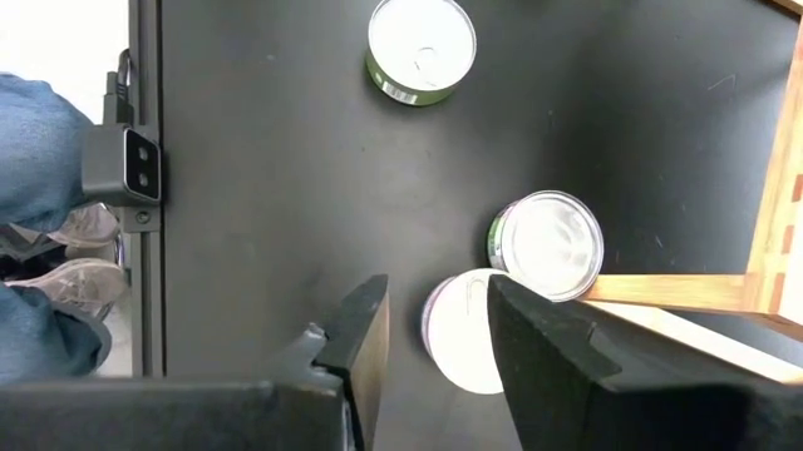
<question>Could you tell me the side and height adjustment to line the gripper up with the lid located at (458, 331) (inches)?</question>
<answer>right: 1.2 and down: 4.3</answer>
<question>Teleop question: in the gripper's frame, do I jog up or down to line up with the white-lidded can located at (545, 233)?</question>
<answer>down</answer>
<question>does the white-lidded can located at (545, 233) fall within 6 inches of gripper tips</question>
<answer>no</answer>
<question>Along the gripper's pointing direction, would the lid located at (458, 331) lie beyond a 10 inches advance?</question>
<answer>no</answer>
